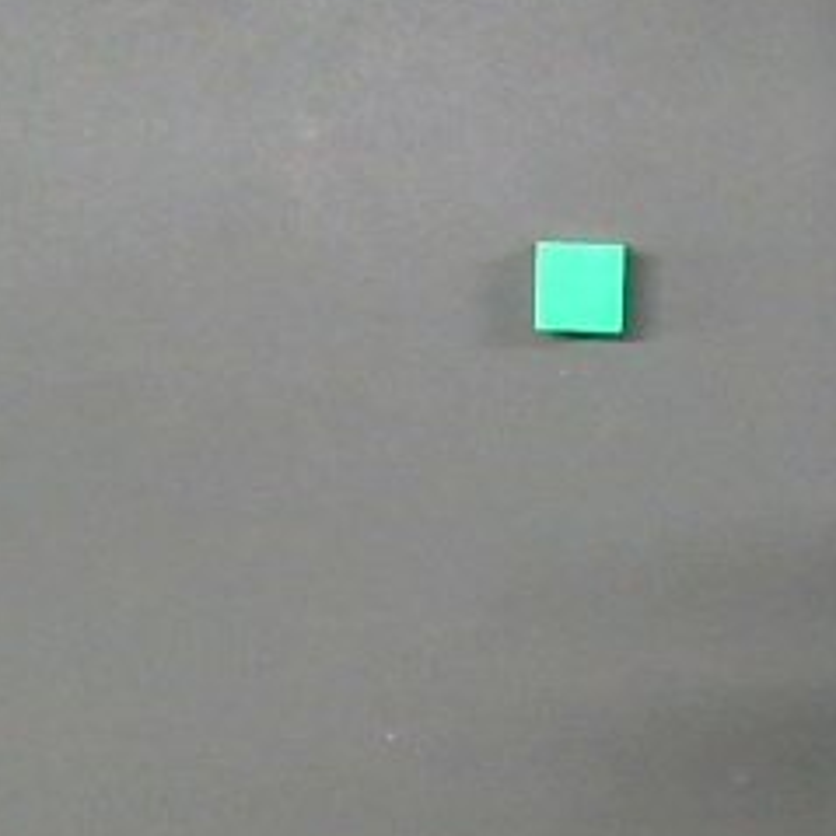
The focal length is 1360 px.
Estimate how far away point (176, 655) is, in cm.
61.2
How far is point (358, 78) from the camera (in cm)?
56.2
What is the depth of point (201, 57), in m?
0.561
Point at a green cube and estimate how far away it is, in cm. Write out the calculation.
Position in the image: (578, 288)
Edge pixels: (533, 288), (631, 288)
Apparent size = 631 − 533 = 98 px
Actual size ≈ 4.0 cm
Depth = focal length × actual size ÷ apparent size = 1360 × 4.0 ÷ 98 = 55.5 cm
